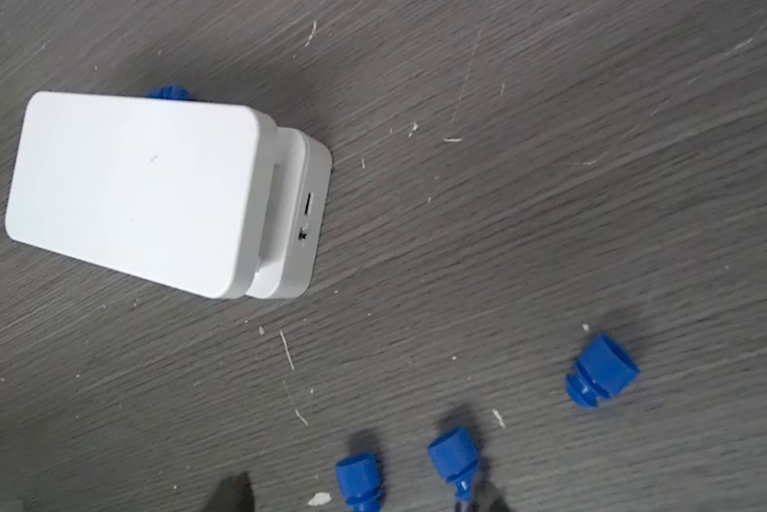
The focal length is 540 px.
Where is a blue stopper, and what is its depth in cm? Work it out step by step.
Location: (604, 373)
Edge pixels: (573, 400), (623, 350)
Size in pixels = sqrt((623 - 573)^2 + (400 - 350)^2) = 71 px
True size: about 2.2 cm
Distance from the camera = focal length * true size / size in pixels = 540 * 2.2 / 71 = 16.7 cm
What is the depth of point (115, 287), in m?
0.300
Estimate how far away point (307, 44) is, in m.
0.261
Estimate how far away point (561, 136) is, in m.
0.199
